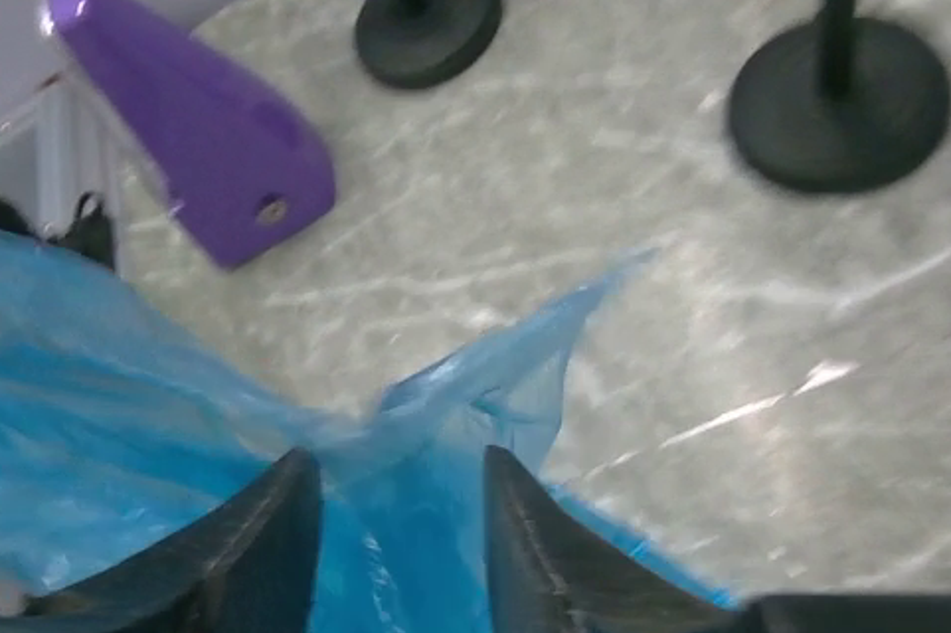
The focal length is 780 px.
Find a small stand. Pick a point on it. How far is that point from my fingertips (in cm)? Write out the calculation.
Where the fingertips would meet: pixel (400, 466), depth ≈ 14.9 cm
Small stand: pixel (841, 101), depth ≈ 40.1 cm
Ahead = object depth − fingertip depth = 40.1 − 14.9 = 25.2 cm
Right of the fingertips ≈ 22.0 cm
Down from the fingertips ≈ -15.8 cm
Distance = √(ahead² + right² + down²) = √(25.2² + 22.0² + (-15.8)²) = 37.0 cm
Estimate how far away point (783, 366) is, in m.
0.389
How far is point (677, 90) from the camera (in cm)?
46.5
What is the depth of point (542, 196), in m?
0.481
